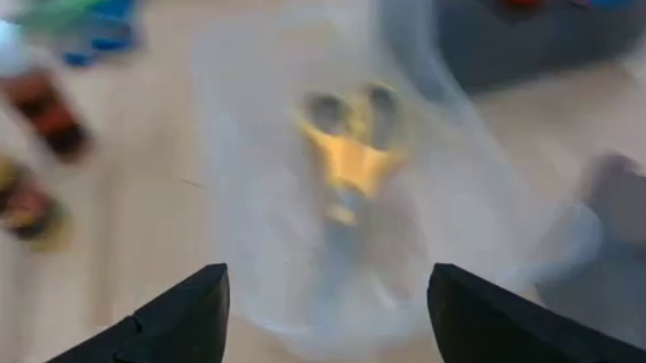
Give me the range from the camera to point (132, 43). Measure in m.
approximately 0.375 metres
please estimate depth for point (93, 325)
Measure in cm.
approximately 22.8 centimetres
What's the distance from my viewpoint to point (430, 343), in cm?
approximately 21.8 centimetres
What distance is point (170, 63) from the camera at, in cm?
approximately 36.2 centimetres
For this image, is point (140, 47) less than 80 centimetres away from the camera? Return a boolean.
true
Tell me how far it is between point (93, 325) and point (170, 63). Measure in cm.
approximately 22.6 centimetres
